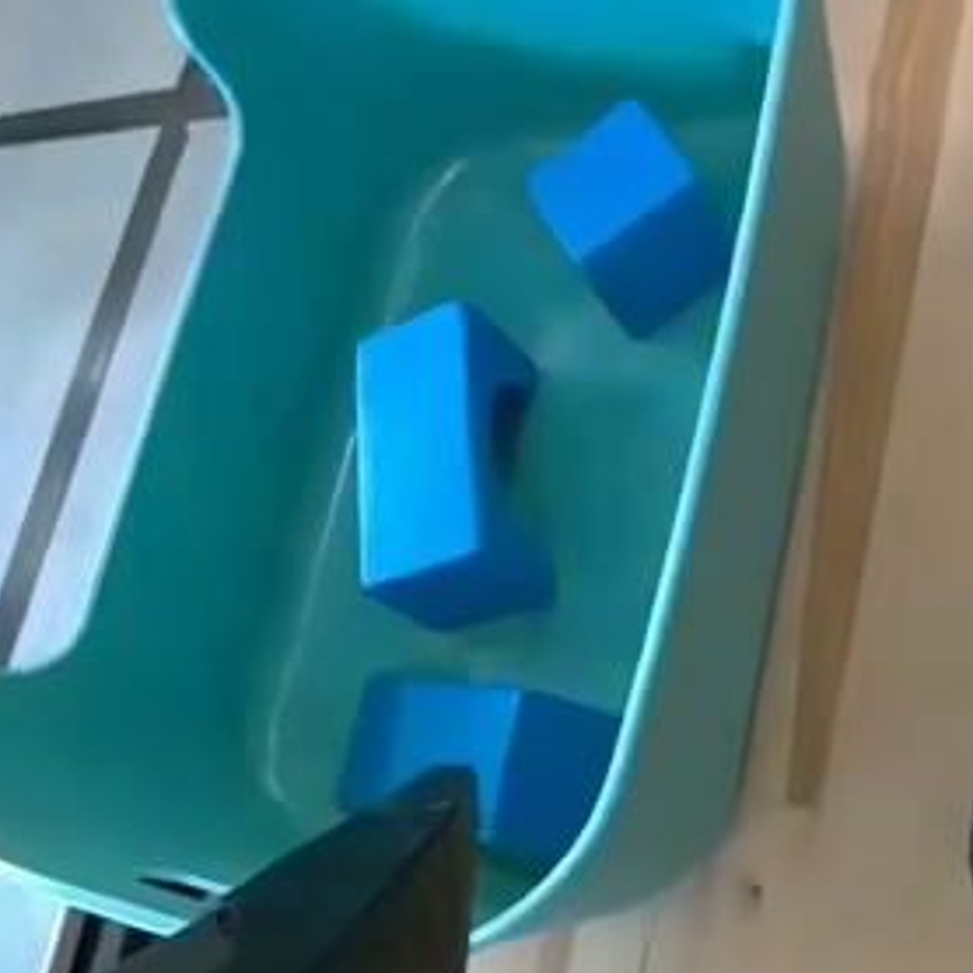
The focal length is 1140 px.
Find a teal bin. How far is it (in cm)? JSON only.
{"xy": [120, 771], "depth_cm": 22.5}
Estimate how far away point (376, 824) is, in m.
0.091
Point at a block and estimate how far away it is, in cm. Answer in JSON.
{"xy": [631, 218], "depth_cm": 22.1}
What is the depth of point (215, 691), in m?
0.252
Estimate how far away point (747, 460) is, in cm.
17.5
